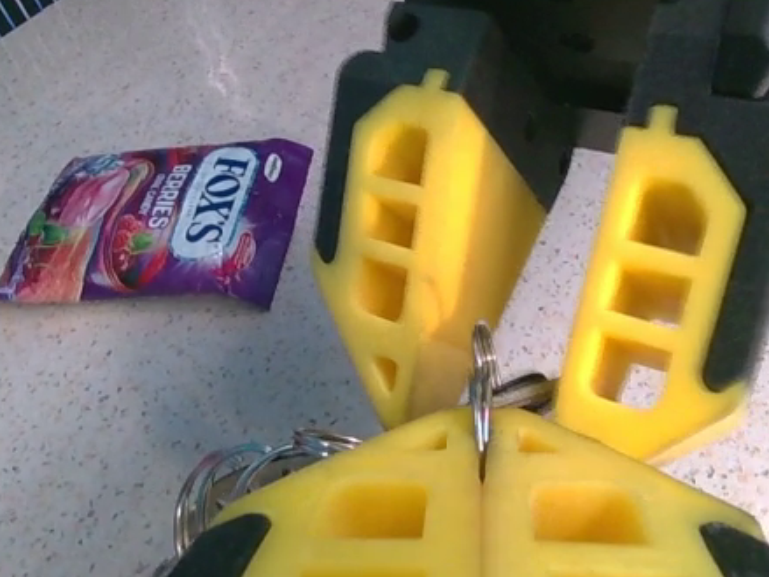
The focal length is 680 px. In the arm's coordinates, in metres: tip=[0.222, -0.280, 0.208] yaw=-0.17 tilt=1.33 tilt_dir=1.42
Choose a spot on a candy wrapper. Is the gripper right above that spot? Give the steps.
Candy wrapper: pixel (188, 220)
Spot straight below the gripper: below the picture
Error right in the picture ≈ -0.179 m
Error up in the picture ≈ 0.230 m
Picture right, in the arm's axes = (cos(yaw), sin(yaw)) = (cos(-0.17), sin(-0.17)) = (0.986, -0.169)
Picture up, in the arm's axes = (-sin(yaw), cos(yaw)) = (0.169, 0.986)
Move = error right · picture right + error up · picture up = -0.179 · (0.986, -0.169) + 0.230 · (0.169, 0.986) = (-0.138, 0.257) m
New position = tip + move = (0.222, -0.280) + (-0.138, 0.257) = (0.084, -0.023) m
Length of the move = √((-0.138)² + 0.257²) = 0.292 m
Lined up (within 0.02 m)? 0.292 ≥ 0.02, so no
